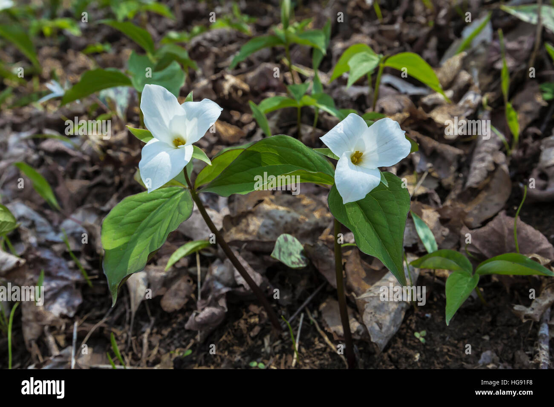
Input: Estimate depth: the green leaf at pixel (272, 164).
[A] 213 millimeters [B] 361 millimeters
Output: [B] 361 millimeters
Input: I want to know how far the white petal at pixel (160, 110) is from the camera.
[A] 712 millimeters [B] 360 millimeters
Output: [B] 360 millimeters
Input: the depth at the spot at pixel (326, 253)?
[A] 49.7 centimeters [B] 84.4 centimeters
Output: [A] 49.7 centimeters
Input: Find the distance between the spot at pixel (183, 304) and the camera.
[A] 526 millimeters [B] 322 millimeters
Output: [A] 526 millimeters
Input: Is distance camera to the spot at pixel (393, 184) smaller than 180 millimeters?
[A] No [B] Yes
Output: [A] No
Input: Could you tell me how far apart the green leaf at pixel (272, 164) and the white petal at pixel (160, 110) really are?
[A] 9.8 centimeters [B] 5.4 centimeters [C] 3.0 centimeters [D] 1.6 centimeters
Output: [A] 9.8 centimeters
